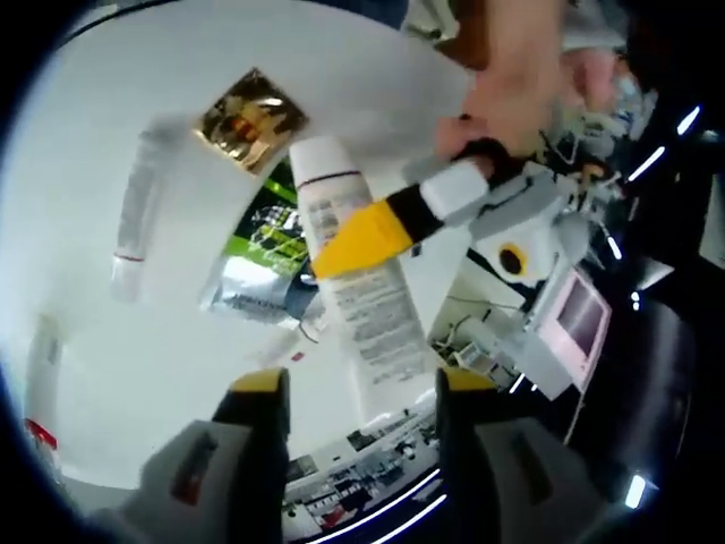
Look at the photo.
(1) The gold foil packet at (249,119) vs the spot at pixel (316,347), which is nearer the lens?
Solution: The gold foil packet at (249,119)
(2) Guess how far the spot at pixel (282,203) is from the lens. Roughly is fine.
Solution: ~18 cm
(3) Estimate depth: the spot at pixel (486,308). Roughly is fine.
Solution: ~371 cm
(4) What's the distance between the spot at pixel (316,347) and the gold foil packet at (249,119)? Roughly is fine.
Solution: ~29 cm
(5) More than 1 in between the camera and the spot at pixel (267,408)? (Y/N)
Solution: Y
